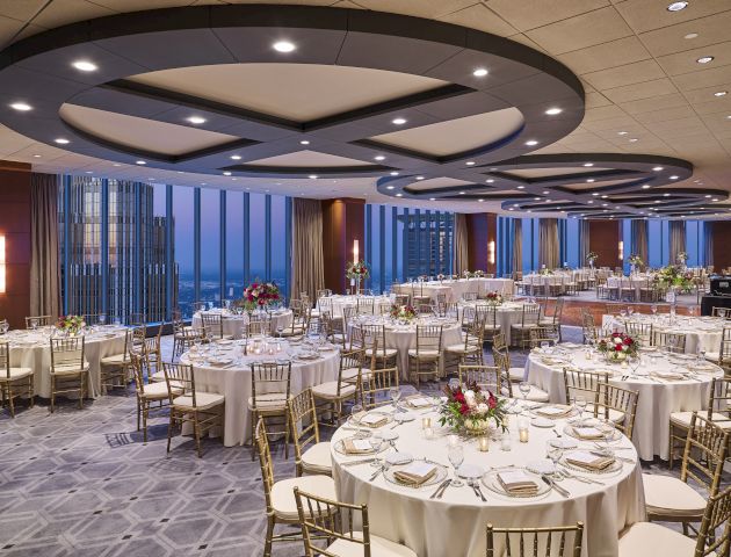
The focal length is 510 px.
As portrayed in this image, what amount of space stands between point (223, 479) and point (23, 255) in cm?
686

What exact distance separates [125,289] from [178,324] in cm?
1137

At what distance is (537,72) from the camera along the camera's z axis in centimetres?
401

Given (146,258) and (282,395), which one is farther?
(146,258)

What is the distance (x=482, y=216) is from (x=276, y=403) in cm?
1822

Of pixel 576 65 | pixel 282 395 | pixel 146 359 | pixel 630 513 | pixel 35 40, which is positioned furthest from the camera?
pixel 146 359

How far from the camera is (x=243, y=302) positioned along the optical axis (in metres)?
9.34

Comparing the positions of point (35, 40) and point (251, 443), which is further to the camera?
point (251, 443)

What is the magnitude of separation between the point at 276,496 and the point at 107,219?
34.8 feet

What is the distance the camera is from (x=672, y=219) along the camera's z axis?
2841 cm

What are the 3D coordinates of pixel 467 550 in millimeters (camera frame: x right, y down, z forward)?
(498, 1334, 2490)

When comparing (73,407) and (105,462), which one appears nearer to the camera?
(105,462)

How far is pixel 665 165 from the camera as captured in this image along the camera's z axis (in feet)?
29.0

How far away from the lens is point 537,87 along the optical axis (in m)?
4.38

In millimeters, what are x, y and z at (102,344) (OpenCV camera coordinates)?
(-3910, 975, 7559)

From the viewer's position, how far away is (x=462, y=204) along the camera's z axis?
705 inches

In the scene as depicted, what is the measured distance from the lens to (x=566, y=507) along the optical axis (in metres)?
2.52

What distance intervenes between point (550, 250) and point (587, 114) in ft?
74.5

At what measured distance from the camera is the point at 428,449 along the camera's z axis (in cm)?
314

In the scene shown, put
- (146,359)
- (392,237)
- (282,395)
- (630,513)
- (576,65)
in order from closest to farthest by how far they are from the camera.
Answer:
(630,513) → (576,65) → (282,395) → (146,359) → (392,237)

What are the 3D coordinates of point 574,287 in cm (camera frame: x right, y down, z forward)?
(953, 40, 2311)

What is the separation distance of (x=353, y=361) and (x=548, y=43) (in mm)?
4608

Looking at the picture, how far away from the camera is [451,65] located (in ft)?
12.5
